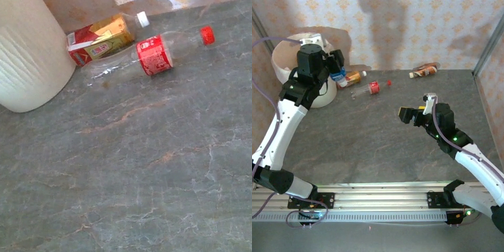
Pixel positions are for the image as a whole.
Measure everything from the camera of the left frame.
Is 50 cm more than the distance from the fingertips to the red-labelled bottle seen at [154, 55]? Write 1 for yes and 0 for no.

1

